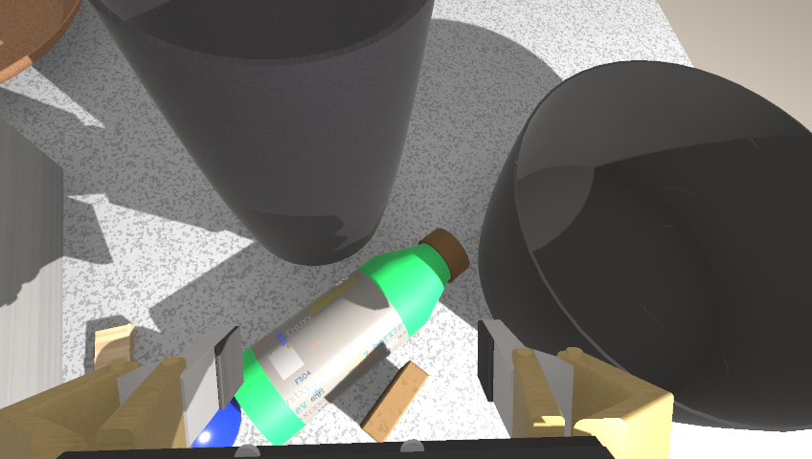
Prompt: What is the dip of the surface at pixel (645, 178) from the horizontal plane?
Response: about 79°

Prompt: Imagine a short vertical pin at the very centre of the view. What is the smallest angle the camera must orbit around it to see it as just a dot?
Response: about 25°

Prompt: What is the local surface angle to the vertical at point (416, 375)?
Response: about 89°

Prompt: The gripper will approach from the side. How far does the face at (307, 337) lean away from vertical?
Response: about 76°

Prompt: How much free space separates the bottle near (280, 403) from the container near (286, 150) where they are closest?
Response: about 13 mm

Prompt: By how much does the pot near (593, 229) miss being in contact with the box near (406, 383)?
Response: about 52 mm

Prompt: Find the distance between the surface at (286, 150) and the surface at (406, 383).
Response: about 115 mm

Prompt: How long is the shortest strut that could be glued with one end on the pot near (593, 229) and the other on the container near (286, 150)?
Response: about 51 mm

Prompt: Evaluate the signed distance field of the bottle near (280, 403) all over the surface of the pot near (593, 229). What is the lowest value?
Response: about 9 mm

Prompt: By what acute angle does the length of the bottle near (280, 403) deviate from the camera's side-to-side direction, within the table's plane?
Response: about 40°

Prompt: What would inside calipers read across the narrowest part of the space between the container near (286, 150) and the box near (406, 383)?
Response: about 69 mm

